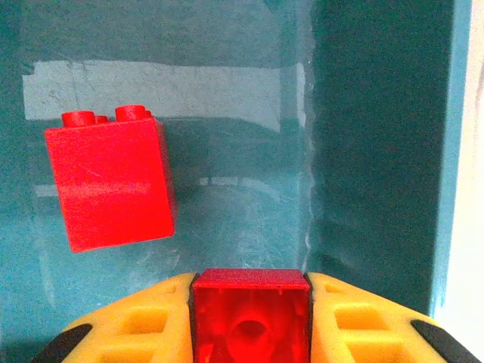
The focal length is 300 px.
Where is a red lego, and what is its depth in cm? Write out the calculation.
Location: (250, 314)
Opposite edges: (192, 315), (310, 315)
Size in the image = 310 - 192 = 118 px
Physical size ≈ 2.8 cm
Depth = focal length · physical size / size in the image = 300 · 2.8 / 118 = 7.1 cm
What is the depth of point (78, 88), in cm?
11.2
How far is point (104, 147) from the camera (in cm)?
8.7
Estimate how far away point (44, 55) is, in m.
0.11
